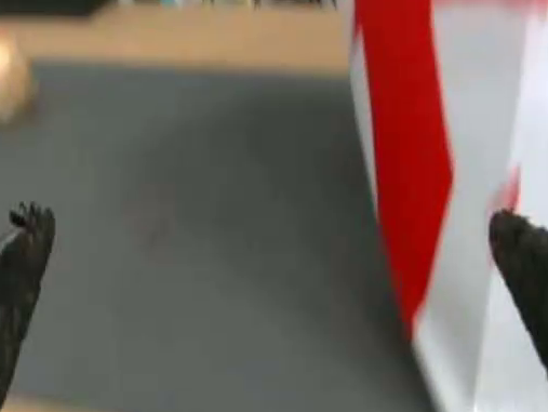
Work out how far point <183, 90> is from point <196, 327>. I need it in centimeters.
25.4 cm
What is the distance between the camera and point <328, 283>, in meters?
0.280 m
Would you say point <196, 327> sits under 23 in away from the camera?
Yes
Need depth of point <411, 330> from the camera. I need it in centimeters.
24.2 cm
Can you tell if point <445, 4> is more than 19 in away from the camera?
No
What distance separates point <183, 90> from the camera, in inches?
18.5 in
